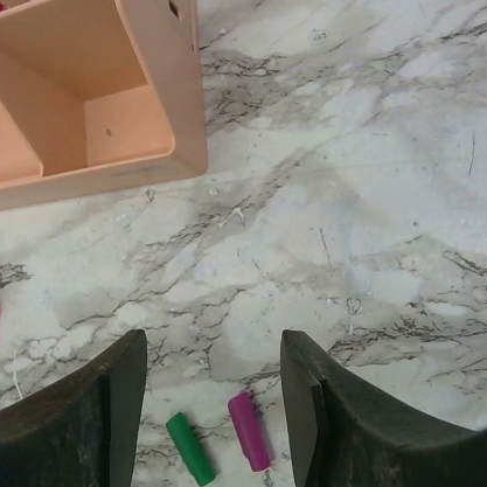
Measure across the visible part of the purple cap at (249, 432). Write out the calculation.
Actual size ≈ 4.1 cm
Edges: (237, 396), (262, 470)
Apparent size = √((262 − 237)² + (470 − 396)²) = 78 px
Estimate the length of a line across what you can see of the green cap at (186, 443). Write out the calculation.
Actual size ≈ 4.1 cm
Edges: (173, 417), (208, 483)
Apparent size = √((208 − 173)² + (483 − 417)²) = 75 px
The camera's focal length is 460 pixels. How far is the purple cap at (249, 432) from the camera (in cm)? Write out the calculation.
Depth = focal length × actual size ÷ apparent size = 460 × 4.1 ÷ 78 = 24.2 cm
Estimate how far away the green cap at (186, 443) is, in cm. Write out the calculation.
Depth = focal length × actual size ÷ apparent size = 460 × 4.1 ÷ 75 = 25.1 cm
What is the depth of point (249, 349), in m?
0.257
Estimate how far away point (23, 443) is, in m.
0.063
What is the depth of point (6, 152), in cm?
28.3
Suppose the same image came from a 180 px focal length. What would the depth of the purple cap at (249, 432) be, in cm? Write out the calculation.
Depth = focal length × actual size ÷ apparent size = 180 × 4.1 ÷ 78 = 9.5 cm
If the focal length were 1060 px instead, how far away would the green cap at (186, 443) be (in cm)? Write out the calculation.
Depth = focal length × actual size ÷ apparent size = 1060 × 4.1 ÷ 75 = 57.9 cm
